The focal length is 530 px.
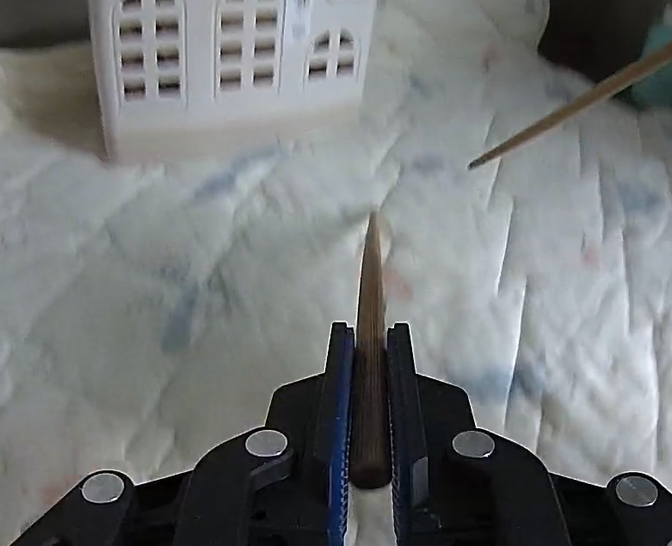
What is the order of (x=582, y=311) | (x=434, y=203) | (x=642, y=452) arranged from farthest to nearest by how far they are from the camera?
(x=434, y=203)
(x=582, y=311)
(x=642, y=452)

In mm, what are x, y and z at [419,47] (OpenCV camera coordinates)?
(80, -219, 480)

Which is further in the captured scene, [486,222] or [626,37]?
[626,37]

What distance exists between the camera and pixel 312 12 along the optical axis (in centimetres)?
30.5

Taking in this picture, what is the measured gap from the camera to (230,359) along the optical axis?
8.79 inches

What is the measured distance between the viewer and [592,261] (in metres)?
0.287

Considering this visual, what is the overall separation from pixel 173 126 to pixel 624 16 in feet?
1.946

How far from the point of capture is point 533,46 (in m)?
0.552

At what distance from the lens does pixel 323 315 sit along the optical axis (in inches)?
9.71

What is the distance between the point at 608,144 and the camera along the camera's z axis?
39.8 centimetres

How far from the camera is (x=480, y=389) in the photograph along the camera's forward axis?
22.1 cm

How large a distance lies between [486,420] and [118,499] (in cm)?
17.1

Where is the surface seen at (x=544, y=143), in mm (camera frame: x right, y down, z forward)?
(167, -102, 394)

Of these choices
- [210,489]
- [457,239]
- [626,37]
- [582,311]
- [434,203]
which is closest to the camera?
[210,489]

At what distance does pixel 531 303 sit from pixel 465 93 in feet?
0.874

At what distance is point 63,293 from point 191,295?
0.218 ft

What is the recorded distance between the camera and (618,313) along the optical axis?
0.255 meters

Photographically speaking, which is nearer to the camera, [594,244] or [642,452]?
[642,452]

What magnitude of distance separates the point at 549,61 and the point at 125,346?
0.580 metres

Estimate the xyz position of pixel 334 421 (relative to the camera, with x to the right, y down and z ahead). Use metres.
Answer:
(-0.001, 0.026, 0.090)

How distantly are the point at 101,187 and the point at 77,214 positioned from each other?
2.9 centimetres

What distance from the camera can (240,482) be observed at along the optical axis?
73mm

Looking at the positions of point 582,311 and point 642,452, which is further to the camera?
point 582,311
